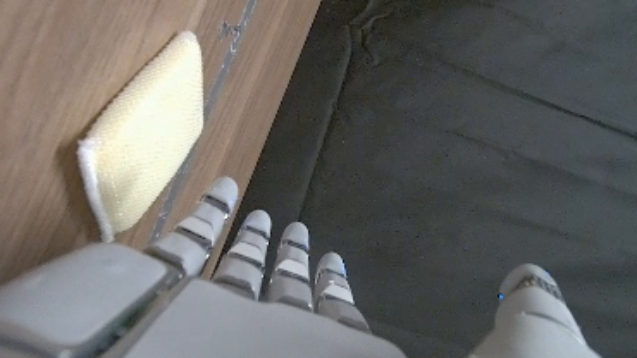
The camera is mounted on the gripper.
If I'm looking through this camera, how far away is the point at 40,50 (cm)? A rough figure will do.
Roughly 15 cm.

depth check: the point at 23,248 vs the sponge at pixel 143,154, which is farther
The sponge at pixel 143,154.

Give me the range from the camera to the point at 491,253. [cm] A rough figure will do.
Roughly 58 cm.

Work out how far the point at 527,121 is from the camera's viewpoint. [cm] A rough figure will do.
Roughly 60 cm.

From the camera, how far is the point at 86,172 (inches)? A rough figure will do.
Roughly 7 in.

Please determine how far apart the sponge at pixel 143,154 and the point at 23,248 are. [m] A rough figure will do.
Roughly 0.07 m.

